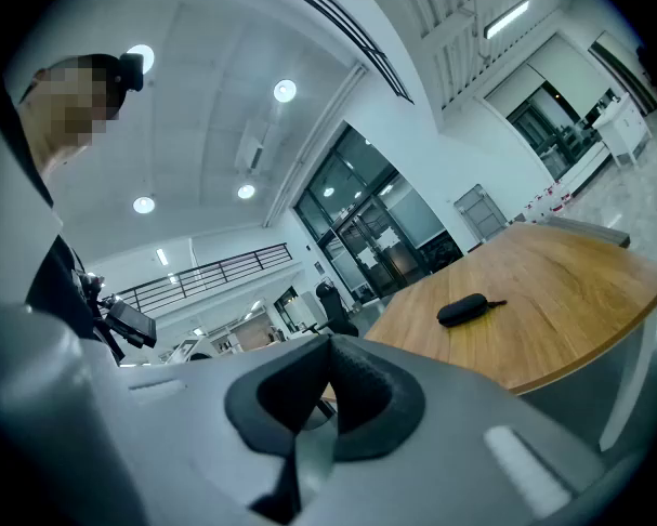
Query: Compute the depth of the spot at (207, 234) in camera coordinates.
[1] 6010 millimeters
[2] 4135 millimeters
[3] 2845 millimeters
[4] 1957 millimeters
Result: 2
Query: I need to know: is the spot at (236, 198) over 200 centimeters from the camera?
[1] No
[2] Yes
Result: 2
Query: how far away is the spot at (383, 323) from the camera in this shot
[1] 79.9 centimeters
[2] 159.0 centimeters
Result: 1
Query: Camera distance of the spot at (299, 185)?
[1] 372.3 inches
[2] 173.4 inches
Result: 2
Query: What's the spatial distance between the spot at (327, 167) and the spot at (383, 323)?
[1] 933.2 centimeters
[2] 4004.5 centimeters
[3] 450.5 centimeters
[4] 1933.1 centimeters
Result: 3
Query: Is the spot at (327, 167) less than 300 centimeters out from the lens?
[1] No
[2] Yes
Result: 1
